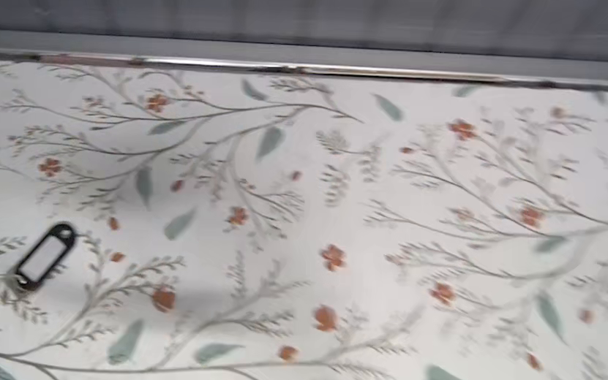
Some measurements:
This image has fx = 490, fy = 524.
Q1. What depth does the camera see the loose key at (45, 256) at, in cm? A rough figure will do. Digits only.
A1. 31

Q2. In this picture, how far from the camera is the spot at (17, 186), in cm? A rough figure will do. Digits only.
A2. 33

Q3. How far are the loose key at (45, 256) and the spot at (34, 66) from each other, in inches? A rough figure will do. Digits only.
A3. 6

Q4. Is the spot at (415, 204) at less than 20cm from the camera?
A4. no

